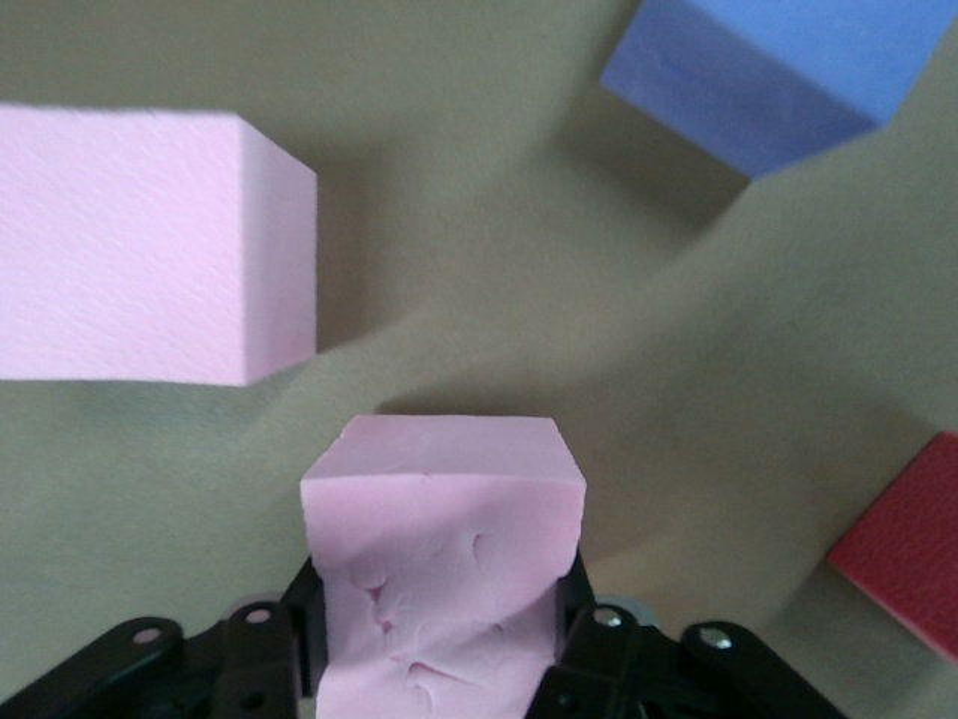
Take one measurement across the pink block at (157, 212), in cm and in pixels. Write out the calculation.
Real span ≈ 5.8 cm
Edge pixels: (157, 113), (157, 379)
Apparent span = 379 − 113 = 266 px
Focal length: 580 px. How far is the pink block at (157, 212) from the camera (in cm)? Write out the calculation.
Depth = focal length × real span ÷ apparent span = 580 × 5.8 ÷ 266 = 12.6 cm
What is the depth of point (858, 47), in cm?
12.4
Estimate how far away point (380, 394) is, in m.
0.195
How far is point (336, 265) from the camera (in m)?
0.189
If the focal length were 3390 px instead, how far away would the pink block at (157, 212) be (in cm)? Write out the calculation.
Depth = focal length × real span ÷ apparent span = 3390 × 5.8 ÷ 266 = 73.9 cm
